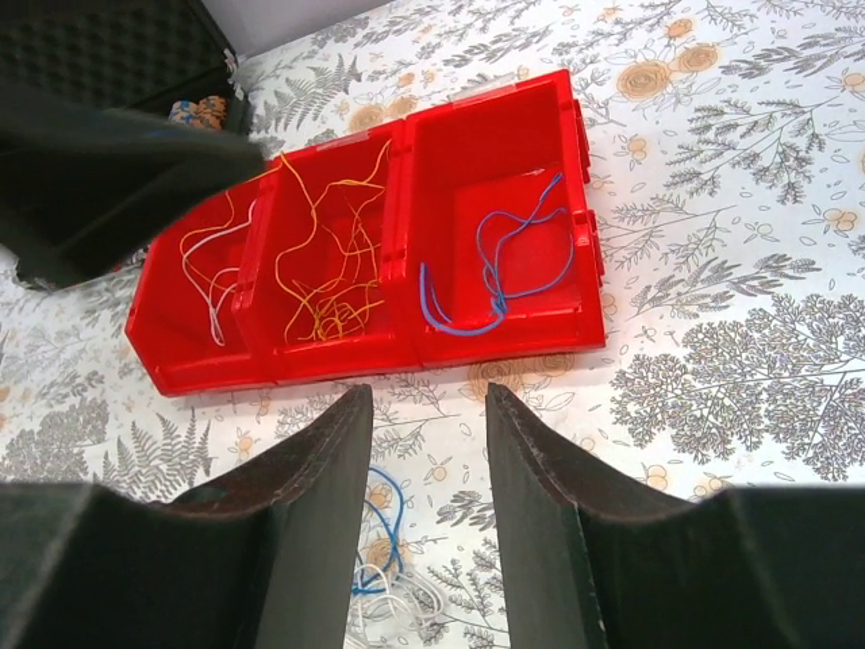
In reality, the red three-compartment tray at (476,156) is 180 millimetres wide.
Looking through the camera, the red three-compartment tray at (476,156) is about 410 millimetres away.
